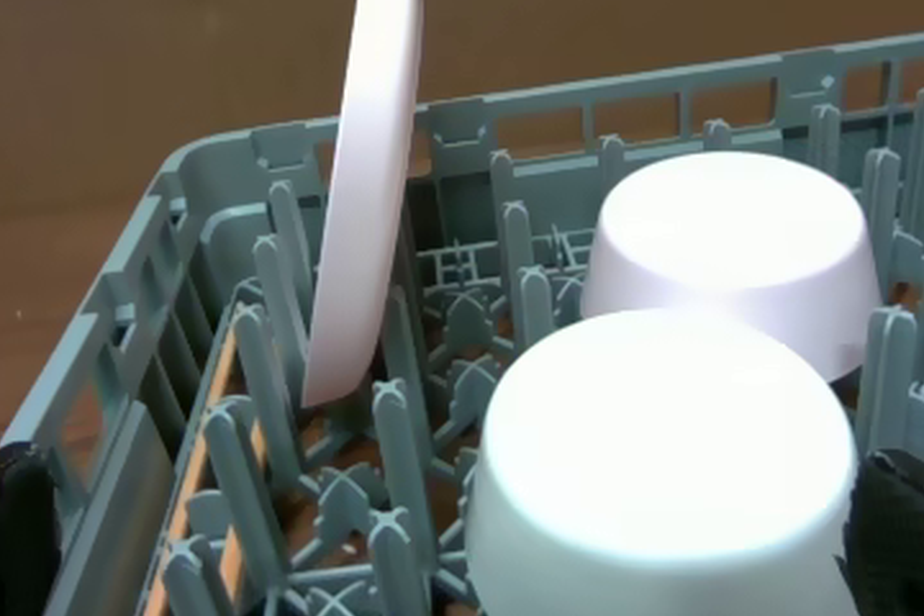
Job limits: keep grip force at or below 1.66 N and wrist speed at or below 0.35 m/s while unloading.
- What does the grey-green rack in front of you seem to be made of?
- It seems to be made of moulded plastic.
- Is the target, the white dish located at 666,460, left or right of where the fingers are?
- right
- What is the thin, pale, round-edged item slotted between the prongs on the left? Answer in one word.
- Plate
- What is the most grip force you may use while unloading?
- 1.66 N
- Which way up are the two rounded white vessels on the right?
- Upside down
